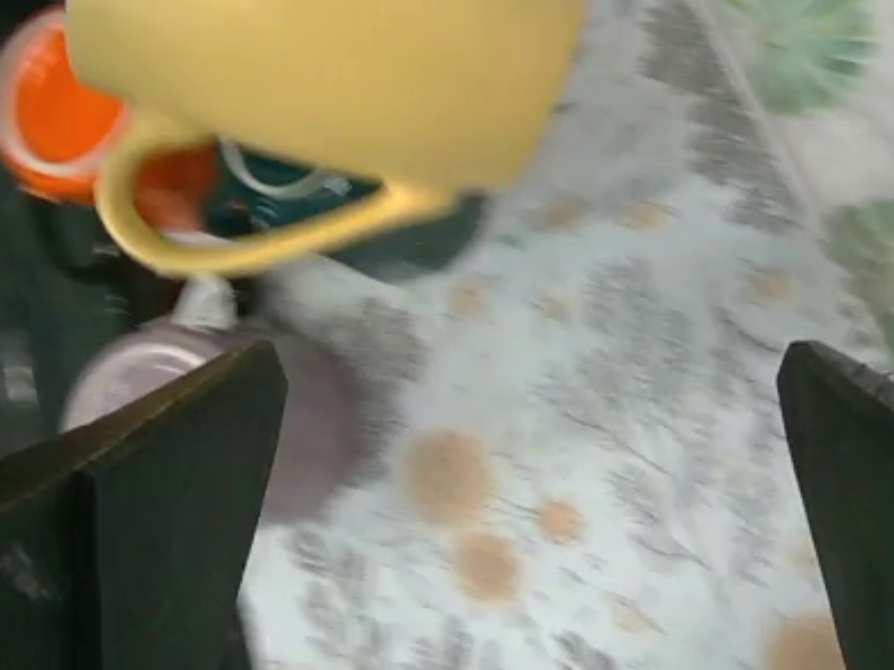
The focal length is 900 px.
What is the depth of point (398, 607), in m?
0.390
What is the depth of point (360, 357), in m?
0.411
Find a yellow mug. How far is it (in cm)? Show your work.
Pixel: (314, 1)
Opposite edges: (75, 64), (584, 13)
Apparent span = √((584 − 75)² + (64 − 13)²) = 512 px
True span ≈ 11.2 cm
Depth = focal length × true span / apparent span = 900 × 11.2 / 512 = 19.7 cm
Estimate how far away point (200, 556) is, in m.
0.115
